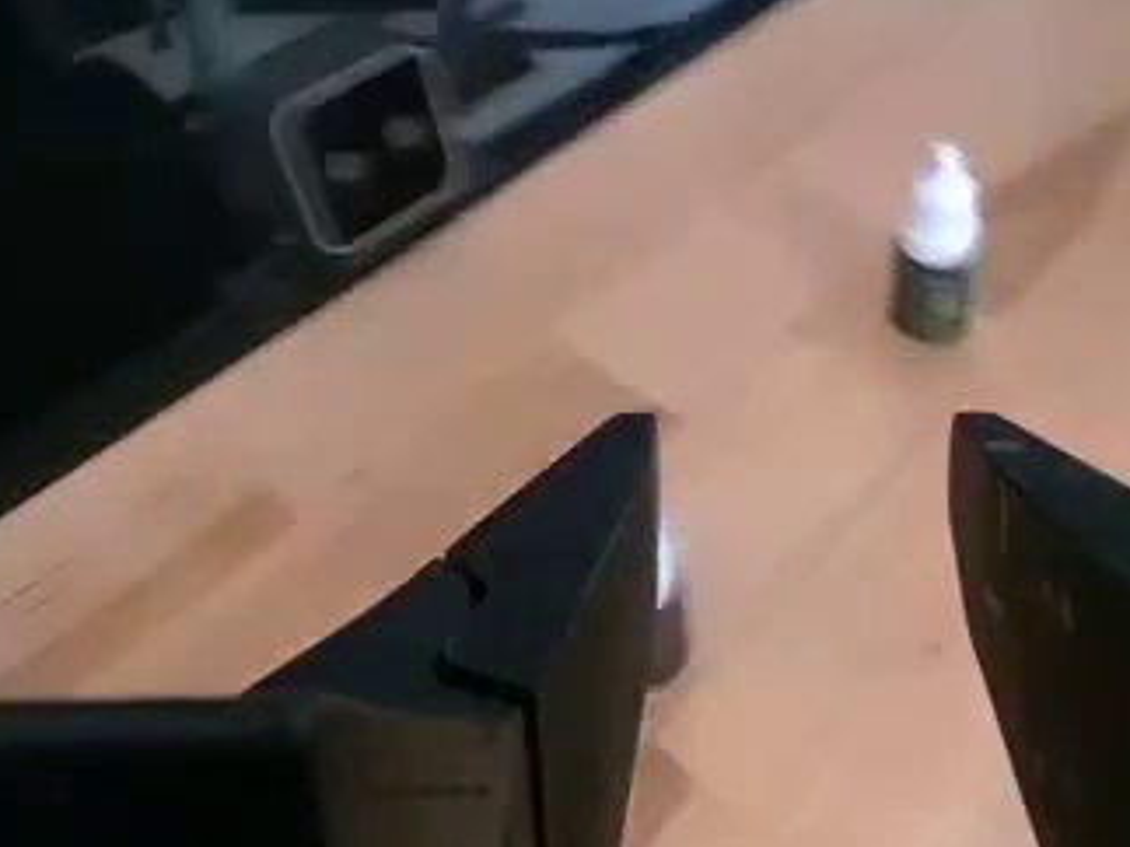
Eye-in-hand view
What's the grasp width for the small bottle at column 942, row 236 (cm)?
1.9 centimeters
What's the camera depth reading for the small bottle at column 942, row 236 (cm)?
25.1 centimeters
